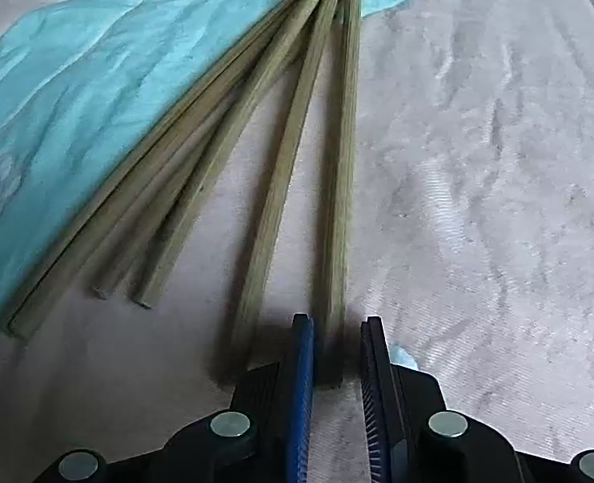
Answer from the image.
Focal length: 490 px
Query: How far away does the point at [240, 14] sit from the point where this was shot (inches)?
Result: 8.5 inches.
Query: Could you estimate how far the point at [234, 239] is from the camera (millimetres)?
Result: 151 millimetres.
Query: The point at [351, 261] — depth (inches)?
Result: 5.6 inches.
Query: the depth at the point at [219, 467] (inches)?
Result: 2.9 inches.
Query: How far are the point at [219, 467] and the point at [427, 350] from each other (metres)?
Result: 0.071 metres.
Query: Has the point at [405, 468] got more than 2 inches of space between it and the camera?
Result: Yes.
